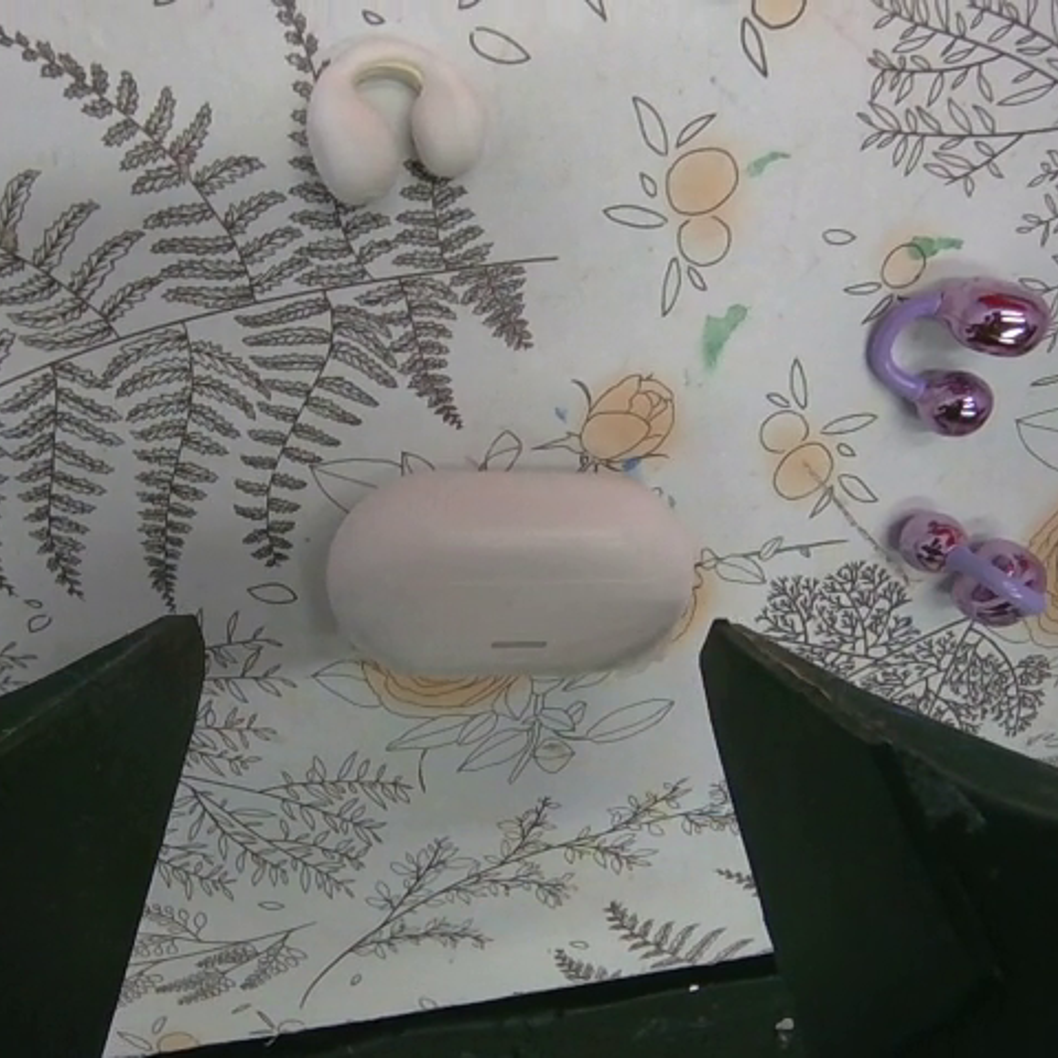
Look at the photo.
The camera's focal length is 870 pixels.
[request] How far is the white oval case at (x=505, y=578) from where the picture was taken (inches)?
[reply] around 5.9 in
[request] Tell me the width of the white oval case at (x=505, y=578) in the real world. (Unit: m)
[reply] around 0.037 m
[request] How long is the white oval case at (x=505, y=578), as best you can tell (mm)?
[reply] around 67 mm
